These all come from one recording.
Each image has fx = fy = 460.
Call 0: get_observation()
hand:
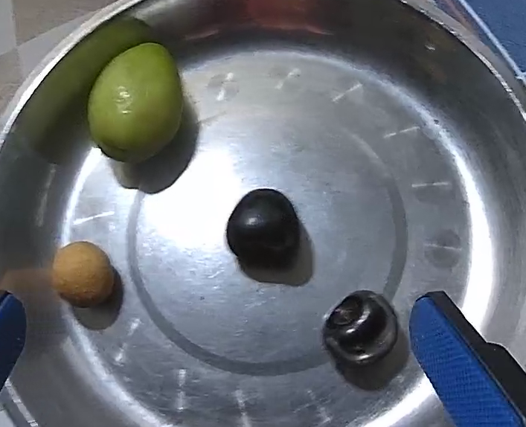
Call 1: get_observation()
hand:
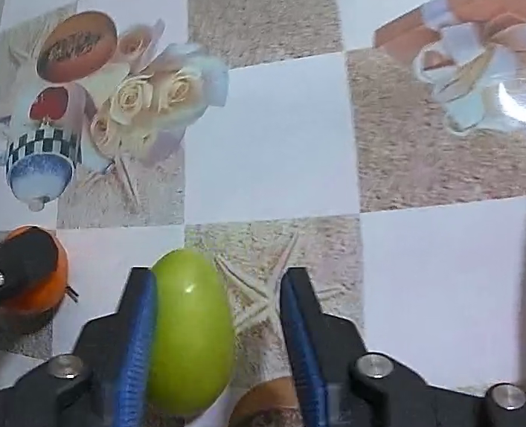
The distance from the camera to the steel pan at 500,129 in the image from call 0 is 167mm.
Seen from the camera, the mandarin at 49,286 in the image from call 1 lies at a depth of 160mm.
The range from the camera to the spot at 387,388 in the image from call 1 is 73mm.
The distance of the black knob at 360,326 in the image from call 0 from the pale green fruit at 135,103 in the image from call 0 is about 115mm.
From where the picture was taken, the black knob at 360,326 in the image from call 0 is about 147mm away.
